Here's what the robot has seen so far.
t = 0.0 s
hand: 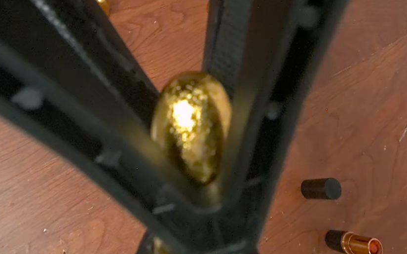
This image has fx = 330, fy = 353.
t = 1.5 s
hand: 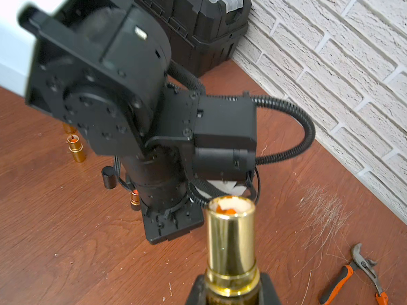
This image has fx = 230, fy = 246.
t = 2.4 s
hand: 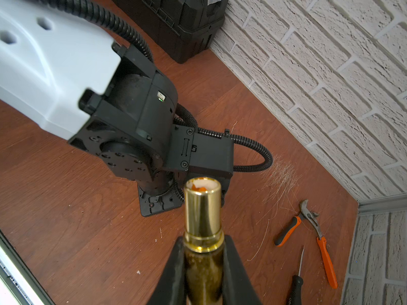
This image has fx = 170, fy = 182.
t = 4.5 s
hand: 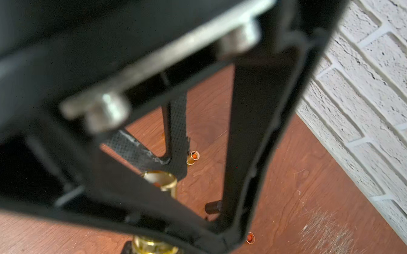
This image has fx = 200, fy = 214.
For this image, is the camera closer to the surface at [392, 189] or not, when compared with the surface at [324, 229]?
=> no
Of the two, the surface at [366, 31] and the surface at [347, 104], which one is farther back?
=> the surface at [347, 104]
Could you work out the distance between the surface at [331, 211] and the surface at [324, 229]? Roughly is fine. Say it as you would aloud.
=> five centimetres
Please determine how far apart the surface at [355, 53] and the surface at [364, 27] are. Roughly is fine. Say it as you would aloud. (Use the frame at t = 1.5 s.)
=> five centimetres
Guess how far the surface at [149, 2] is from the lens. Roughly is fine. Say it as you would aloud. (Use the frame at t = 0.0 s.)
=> thirty-eight centimetres
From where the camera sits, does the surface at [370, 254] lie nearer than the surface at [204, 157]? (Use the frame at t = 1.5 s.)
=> no
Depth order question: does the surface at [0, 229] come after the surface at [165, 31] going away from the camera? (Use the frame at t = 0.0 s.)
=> no
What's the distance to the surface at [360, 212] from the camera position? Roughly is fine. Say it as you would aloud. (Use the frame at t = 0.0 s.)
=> forty-one centimetres
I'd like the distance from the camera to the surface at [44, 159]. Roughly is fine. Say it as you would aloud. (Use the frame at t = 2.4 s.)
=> thirty-four centimetres
